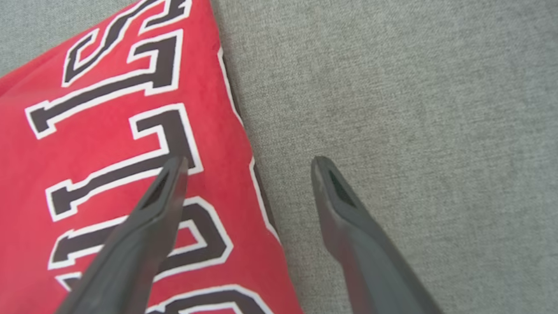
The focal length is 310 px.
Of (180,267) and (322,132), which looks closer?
(180,267)

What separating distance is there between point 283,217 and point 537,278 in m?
0.09

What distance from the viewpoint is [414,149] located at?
4.83 inches

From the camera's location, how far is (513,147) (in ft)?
0.38

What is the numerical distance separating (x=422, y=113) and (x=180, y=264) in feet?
0.34

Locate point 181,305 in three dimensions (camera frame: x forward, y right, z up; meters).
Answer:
(0.113, -0.035, -0.053)

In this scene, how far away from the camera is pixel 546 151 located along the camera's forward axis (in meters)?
0.12

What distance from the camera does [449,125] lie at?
0.12 meters

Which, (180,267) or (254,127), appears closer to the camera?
(180,267)

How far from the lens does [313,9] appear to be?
0.434 feet

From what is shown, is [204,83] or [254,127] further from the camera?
[254,127]

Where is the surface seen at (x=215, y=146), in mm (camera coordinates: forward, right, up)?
(110, -23, 4)

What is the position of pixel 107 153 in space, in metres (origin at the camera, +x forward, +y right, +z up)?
(0.111, -0.063, 0.001)

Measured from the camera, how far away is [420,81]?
0.402 ft

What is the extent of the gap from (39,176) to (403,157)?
144 mm

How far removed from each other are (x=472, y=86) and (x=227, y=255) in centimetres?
10.9

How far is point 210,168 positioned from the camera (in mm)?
108

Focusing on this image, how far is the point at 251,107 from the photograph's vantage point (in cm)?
13.6

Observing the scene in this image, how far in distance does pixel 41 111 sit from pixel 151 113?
1.93 inches

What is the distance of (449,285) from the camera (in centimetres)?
12.2

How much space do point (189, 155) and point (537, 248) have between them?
0.13m
